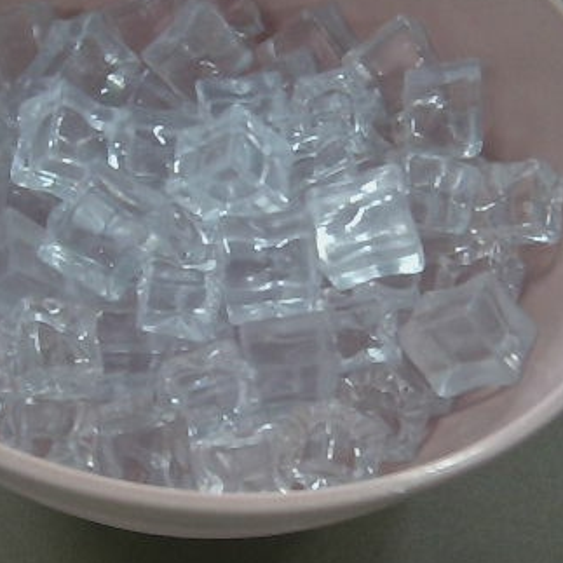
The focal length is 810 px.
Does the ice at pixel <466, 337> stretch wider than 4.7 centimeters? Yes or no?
No.

